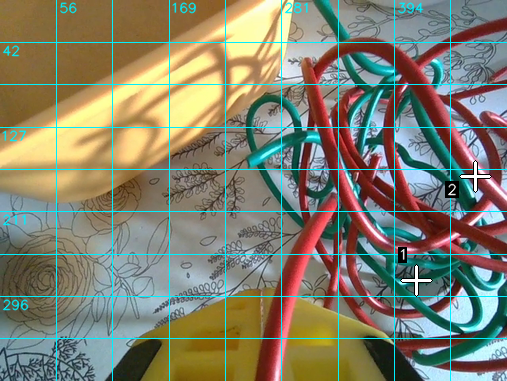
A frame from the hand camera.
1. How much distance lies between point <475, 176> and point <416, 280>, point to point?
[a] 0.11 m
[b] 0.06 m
[b]
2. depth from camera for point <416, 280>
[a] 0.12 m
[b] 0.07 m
[a]
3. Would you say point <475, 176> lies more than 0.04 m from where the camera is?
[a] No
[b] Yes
[b]
